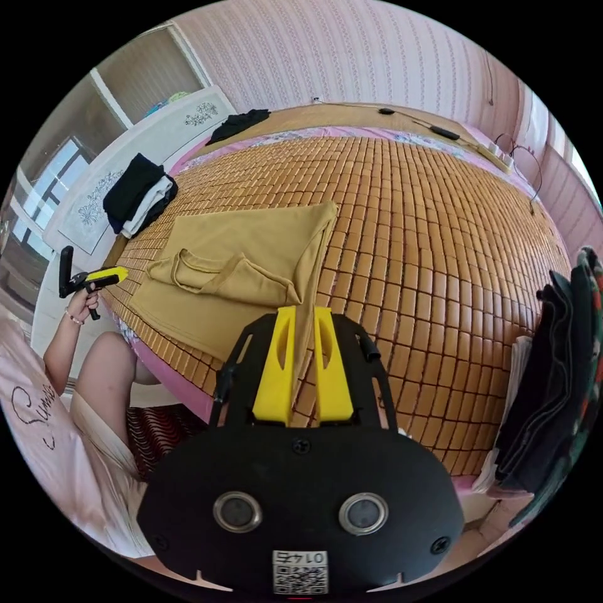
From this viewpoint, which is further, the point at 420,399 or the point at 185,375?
the point at 185,375

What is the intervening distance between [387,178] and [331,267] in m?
0.27

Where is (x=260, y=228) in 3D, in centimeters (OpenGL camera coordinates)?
(-7.5, 14.5, -30.0)

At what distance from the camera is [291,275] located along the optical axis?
247 millimetres

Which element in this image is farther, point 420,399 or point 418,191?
point 418,191

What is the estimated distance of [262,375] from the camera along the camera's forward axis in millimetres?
71

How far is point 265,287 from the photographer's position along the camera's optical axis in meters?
0.25

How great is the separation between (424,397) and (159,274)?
532mm

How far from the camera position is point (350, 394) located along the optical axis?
0.06 meters

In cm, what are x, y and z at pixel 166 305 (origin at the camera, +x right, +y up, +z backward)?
(-27.1, 0.4, -29.2)

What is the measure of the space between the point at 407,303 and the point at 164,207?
33.01 inches

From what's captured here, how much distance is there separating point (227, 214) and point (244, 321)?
0.885 feet

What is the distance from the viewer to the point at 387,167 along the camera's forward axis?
0.30 metres

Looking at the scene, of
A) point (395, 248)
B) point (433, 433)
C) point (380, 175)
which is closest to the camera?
point (433, 433)

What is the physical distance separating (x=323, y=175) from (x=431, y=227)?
0.838ft

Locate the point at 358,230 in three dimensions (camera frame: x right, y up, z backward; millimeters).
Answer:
(90, 121, -252)

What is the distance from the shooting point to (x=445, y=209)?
0.23m

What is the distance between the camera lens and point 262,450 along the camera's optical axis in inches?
1.65

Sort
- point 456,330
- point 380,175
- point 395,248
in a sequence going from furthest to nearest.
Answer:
1. point 380,175
2. point 395,248
3. point 456,330

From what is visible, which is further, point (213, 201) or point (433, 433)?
point (213, 201)

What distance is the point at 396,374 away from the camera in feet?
0.57

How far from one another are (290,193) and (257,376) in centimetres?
37.6

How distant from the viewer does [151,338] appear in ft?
0.90
